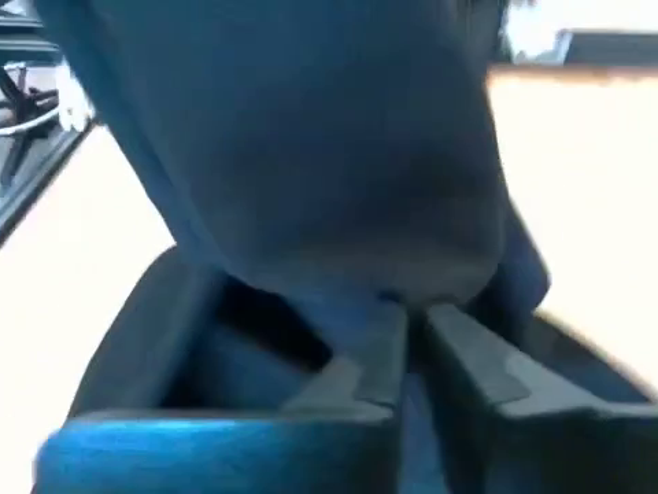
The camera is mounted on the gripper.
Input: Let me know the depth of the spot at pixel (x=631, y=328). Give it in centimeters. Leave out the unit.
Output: 25.0
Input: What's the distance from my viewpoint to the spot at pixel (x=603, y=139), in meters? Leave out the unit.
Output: 0.362
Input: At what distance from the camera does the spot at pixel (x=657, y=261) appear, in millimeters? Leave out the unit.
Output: 277
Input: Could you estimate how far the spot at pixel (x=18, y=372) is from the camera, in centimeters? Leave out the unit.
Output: 27.3
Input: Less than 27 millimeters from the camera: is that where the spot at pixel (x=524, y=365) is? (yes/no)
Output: No
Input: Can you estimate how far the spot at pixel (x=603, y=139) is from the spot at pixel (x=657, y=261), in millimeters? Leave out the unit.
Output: 133
